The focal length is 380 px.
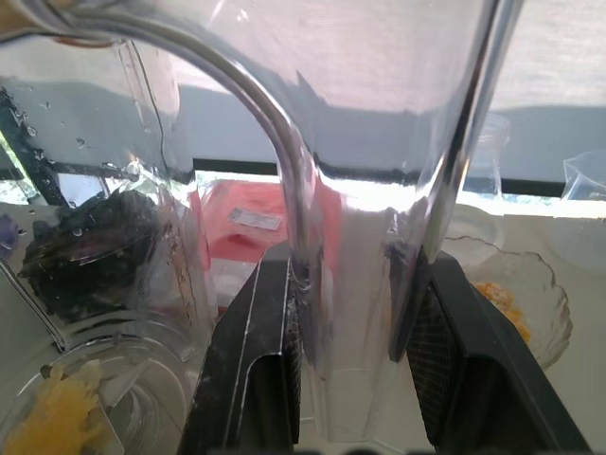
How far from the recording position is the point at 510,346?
0.201 ft

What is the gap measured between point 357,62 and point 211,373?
3.90 inches

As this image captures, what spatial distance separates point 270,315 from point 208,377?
0.014 m

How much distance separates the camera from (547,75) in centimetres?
50.9

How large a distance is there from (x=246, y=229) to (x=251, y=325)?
30.8 centimetres

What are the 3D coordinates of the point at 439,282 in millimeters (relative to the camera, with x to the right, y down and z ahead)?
(26, 10, 71)

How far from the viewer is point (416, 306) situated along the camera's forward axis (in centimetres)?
7.1

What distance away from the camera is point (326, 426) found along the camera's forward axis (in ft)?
0.339

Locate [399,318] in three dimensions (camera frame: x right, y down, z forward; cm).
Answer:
(1.9, 1.8, 7.1)

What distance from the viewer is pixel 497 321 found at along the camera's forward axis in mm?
66

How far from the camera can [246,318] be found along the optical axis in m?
0.065

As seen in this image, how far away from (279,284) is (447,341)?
1.22 inches

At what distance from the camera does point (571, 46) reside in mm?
485

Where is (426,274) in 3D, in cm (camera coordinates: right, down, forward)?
(2.3, 0.9, 7.0)

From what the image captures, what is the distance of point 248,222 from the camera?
1.252ft

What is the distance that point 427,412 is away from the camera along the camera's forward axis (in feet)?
0.241
